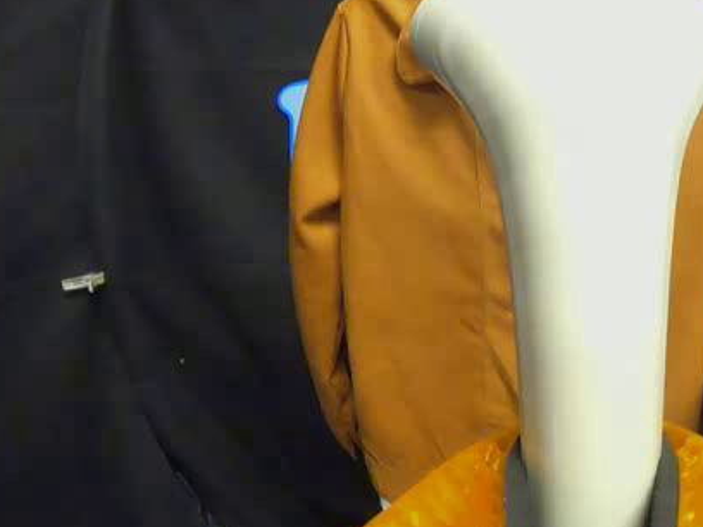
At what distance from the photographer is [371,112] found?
0.503 metres

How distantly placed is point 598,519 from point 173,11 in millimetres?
1138

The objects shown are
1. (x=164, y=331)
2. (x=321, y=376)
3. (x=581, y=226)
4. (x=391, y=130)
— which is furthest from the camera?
(x=164, y=331)

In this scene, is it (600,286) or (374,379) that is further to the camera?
(374,379)

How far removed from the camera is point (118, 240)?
1141 mm

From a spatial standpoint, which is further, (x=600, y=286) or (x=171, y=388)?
(x=171, y=388)

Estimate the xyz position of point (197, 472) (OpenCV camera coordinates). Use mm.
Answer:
(-439, 581, 1286)

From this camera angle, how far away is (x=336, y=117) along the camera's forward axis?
0.526 meters

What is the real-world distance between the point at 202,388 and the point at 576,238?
119.3 centimetres

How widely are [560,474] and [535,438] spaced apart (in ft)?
0.035

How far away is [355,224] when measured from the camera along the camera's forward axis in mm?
525

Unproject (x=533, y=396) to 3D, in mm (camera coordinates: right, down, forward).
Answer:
(36, 33, 112)

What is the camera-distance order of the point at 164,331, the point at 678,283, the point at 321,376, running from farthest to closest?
the point at 164,331 > the point at 321,376 > the point at 678,283

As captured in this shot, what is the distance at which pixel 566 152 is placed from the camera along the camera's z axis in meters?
0.097

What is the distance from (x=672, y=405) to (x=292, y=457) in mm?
905

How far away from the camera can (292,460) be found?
1.177m

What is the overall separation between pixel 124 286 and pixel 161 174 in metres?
0.300

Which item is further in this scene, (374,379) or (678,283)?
(374,379)

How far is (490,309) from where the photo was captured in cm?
50.8

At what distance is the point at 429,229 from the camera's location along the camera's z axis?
0.509m

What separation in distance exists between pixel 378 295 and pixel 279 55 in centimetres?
60.0

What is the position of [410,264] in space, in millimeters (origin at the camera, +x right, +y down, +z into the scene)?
(54, 1, 519)

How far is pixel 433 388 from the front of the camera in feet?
1.747
